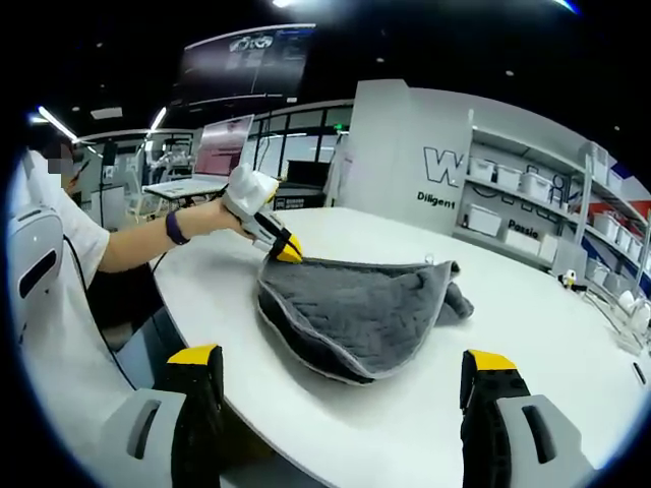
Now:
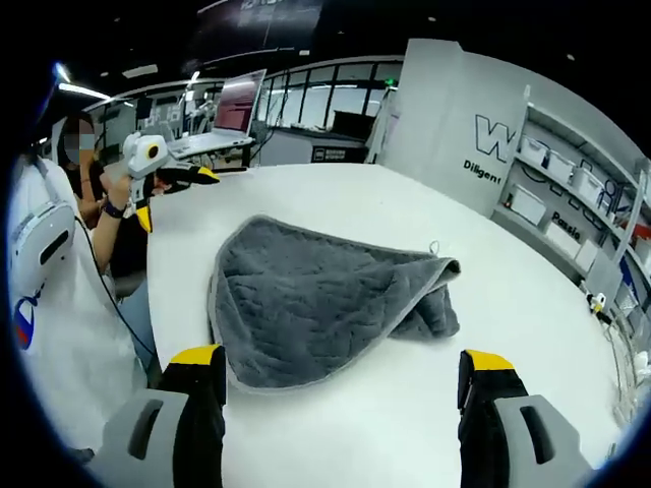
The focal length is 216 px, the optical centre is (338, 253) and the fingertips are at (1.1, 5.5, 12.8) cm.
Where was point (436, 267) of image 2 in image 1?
[444, 268]
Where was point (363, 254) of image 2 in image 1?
[376, 272]
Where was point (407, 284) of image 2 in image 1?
[434, 280]
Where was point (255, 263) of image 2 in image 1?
[295, 288]
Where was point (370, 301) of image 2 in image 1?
[413, 298]
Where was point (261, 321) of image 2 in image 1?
[331, 332]
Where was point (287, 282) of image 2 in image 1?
[343, 295]
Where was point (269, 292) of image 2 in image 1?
[331, 305]
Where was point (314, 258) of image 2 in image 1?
[342, 279]
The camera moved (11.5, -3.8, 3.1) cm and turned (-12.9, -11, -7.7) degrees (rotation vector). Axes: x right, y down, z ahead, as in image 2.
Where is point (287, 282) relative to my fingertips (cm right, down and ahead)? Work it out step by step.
Same point in image 1: (343, 295)
Lens distortion: small
Corrected for the turn = (343, 295) rotated by (12.9, 11, 7.7) degrees = (382, 249)
Disparity in x = 382 − 287 = 95 px
Pixels from centre = 382 − 338 = 44 px
Depth = (focal length × move right − pixels from centre × move ahead) / disparity = (216 × 11.5 − 44 × 3.1) / 95 = (2484 − 136.4) / 95 = 2347.6 / 95 = 24.7 cm
Right of the camera ≈ -6.0 cm
Down from the camera ≈ 3.3 cm
Offset = (right, down, depth) − fingertips = (-6.0, 3.3, 24.7) − (1.1, 5.5, 12.8) = (-7.1, -2.2, 11.9) cm
If I closed now, would that point be between the fingertips? no
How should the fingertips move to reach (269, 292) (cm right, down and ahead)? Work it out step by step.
Same point in image 1: (331, 305)
Lens distortion: small
Corrected for the turn = (331, 305) rotated by (12.9, 11, 7.7) degrees = (369, 257)
Disparity in x = 369 − 269 = 100 px
Pixels from centre = 369 − 338 = 31 px
Depth = (focal length × move right − pixels from centre × move ahead) / disparity = (216 × 11.5 − 31 × 3.1) / 100 = (2484 − 96.1) / 100 = 2387.9 / 100 = 23.9 cm
Right of the camera ≈ -8.1 cm
Down from the camera ≈ 4.5 cm
Offset = (right, down, depth) − fingertips = (-8.1, 4.5, 23.9) − (1.1, 5.5, 12.8) = (-9.2, -1.0, 11.1) cm
If I closed now, would that point be between the fingertips? no
